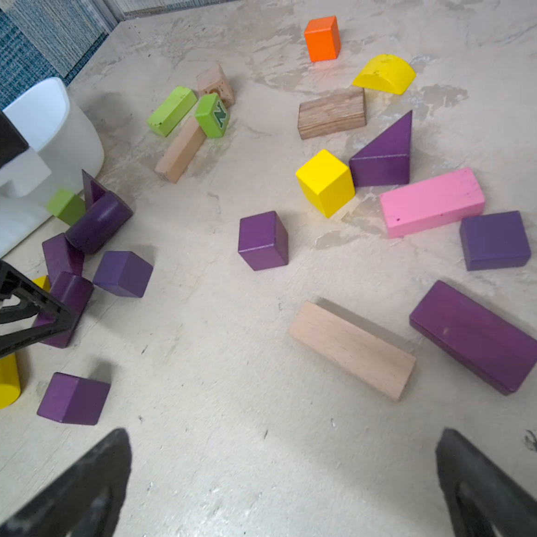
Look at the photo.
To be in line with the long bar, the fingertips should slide 10 cm to the right.
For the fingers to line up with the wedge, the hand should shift 7 cm to the right.
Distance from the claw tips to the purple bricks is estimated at 15 cm.
